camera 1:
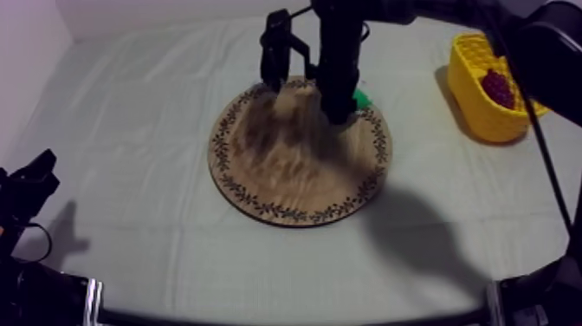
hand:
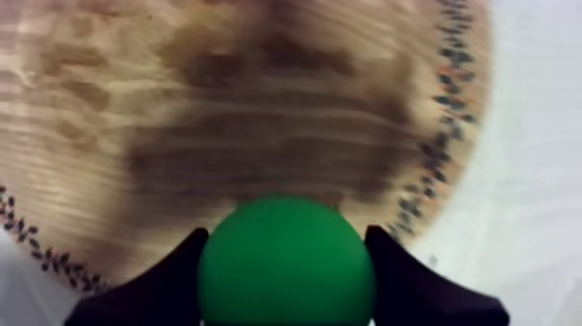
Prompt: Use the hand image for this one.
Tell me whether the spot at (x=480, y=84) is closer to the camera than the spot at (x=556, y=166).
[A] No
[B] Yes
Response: B

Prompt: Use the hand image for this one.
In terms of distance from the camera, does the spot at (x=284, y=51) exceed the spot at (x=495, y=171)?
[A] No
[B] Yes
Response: A

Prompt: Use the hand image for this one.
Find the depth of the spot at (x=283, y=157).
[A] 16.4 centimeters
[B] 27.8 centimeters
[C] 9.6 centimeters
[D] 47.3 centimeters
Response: A

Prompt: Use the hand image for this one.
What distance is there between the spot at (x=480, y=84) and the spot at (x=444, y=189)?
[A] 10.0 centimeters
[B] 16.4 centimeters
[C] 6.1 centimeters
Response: C

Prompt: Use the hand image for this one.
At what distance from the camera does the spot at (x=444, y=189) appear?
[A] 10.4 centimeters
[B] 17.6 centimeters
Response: B

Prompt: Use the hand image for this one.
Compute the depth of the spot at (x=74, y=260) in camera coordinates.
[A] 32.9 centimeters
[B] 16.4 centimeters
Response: B

